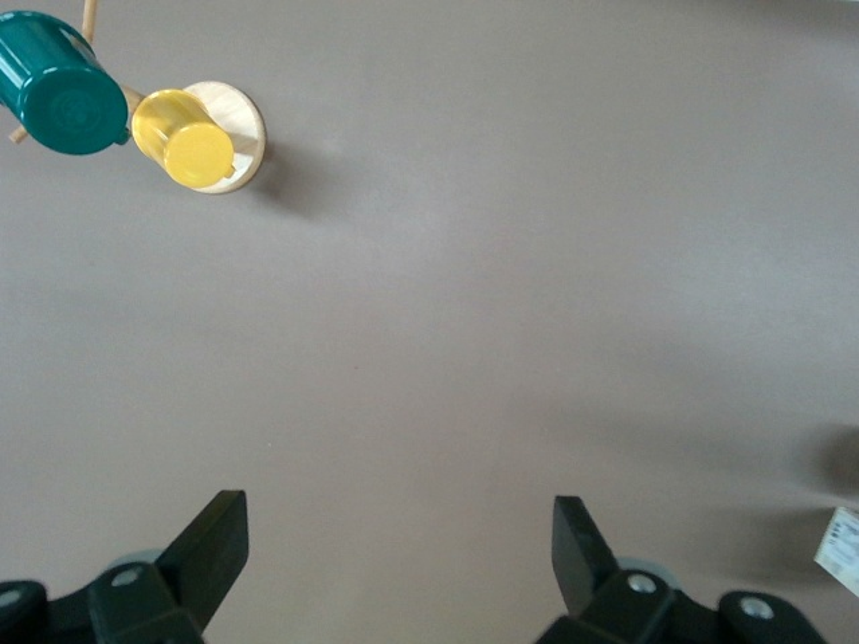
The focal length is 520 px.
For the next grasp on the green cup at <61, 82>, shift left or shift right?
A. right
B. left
B. left
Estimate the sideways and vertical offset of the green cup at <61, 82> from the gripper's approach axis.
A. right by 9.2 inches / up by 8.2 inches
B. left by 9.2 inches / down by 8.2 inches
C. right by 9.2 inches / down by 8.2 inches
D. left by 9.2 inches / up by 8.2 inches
D. left by 9.2 inches / up by 8.2 inches
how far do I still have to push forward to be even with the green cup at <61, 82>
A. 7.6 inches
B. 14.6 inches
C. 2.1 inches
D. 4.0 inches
A. 7.6 inches
